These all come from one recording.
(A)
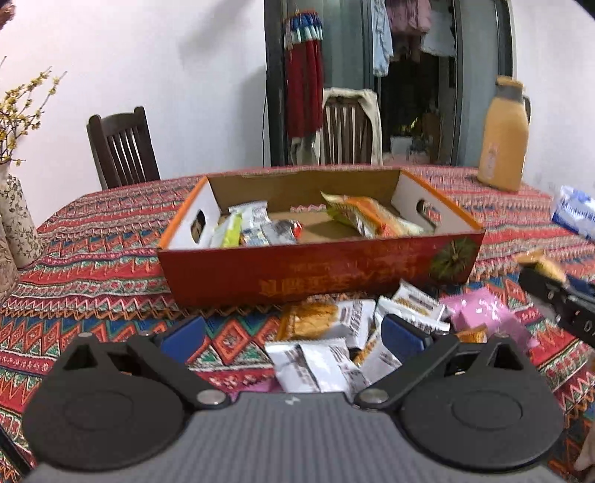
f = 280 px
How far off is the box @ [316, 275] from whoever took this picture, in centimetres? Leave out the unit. 24.8
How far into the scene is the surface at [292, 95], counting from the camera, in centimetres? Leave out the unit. 138.1
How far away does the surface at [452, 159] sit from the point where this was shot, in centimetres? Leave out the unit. 220.6
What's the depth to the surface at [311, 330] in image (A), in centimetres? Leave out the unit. 21.5
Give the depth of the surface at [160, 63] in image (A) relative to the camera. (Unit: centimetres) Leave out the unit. 114.3
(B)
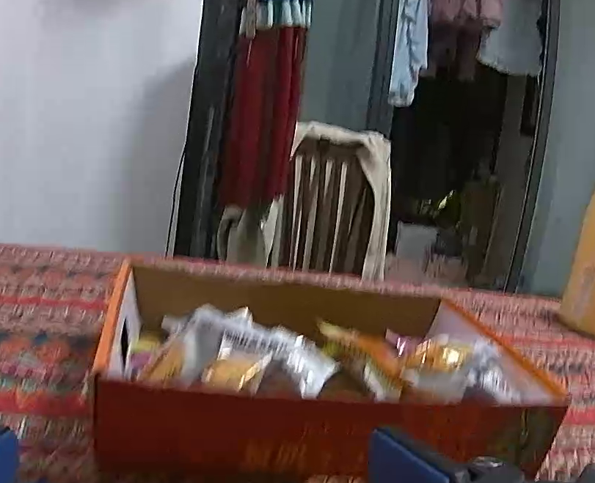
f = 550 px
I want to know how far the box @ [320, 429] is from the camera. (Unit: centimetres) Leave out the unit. 30.6
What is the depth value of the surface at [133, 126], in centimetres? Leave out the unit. 190.6
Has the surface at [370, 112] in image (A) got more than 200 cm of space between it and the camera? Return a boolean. False
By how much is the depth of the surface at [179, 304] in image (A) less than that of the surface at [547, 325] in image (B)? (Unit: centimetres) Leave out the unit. 54.0
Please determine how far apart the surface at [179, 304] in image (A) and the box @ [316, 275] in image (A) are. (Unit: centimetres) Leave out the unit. 13.7
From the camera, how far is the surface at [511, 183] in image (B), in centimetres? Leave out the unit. 383.6
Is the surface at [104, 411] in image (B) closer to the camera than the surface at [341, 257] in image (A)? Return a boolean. False
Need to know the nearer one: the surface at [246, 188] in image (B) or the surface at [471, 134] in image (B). surface at [246, 188] in image (B)
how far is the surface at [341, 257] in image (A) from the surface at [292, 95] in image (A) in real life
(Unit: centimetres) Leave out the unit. 142.9
